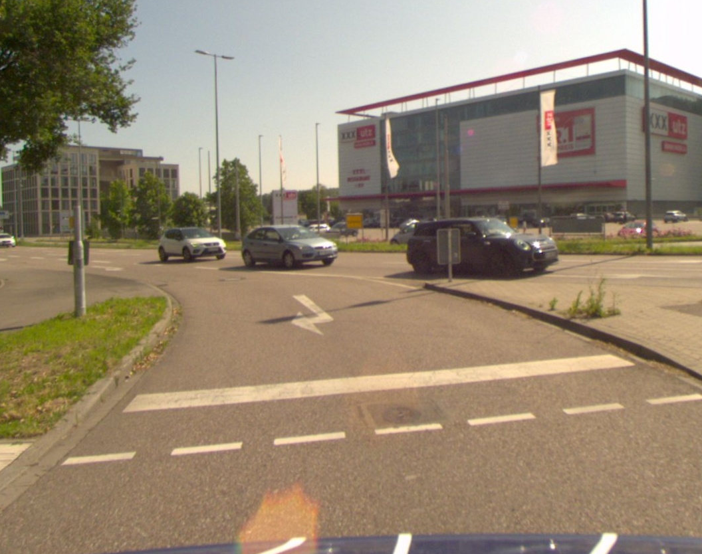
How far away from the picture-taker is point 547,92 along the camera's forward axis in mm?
39413

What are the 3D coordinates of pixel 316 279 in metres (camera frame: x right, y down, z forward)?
(-0.89, 0.03, 17.56)

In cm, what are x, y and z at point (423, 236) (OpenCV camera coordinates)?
(205, -111, 1627)

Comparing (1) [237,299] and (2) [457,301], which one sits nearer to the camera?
(2) [457,301]

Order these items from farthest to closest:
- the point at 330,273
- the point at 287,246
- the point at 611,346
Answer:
the point at 287,246 → the point at 330,273 → the point at 611,346

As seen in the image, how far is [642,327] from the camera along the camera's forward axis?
7533mm

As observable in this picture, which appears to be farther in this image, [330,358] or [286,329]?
[286,329]

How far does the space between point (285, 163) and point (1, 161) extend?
42.6m

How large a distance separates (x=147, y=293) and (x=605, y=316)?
10940 millimetres

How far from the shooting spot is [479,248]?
48.1 feet

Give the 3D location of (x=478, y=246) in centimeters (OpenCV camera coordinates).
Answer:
(323, -79, 1480)

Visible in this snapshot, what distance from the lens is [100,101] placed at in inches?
678

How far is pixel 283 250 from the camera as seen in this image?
20.9 meters

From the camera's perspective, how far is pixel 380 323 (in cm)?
982

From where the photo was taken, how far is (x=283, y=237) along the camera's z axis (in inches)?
830

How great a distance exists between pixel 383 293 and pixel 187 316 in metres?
4.12

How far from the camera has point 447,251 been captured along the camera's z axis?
13.3 meters

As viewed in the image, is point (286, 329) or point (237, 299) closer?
point (286, 329)

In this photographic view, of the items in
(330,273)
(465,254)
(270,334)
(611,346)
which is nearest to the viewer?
(611,346)

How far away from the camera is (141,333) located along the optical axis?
31.5 feet

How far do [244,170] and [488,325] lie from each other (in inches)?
2694

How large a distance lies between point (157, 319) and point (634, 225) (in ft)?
132

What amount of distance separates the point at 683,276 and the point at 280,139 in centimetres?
5450
